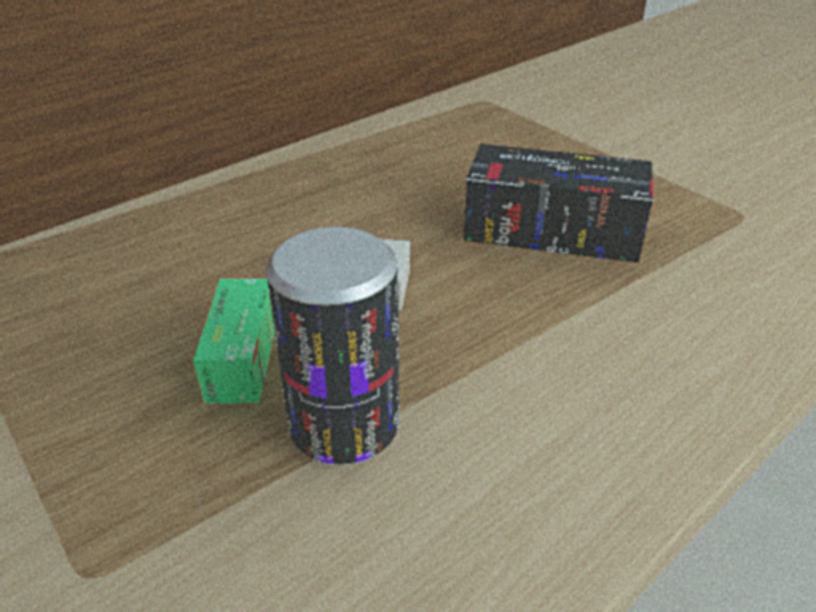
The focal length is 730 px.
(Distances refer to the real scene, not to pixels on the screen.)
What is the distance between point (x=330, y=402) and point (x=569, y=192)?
0.276 m.
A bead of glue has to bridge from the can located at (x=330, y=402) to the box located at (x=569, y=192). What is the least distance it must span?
0.192 m.
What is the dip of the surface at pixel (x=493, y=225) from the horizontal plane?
90 deg.
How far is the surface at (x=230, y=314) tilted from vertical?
90 deg.
